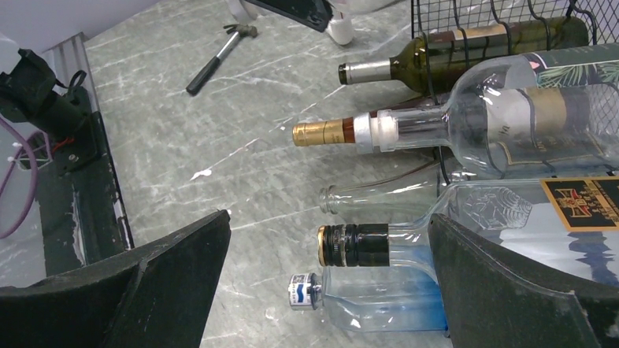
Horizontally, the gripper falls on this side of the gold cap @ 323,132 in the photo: right
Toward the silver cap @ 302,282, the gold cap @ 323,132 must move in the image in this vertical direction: down.
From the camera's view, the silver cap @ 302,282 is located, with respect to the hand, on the left.
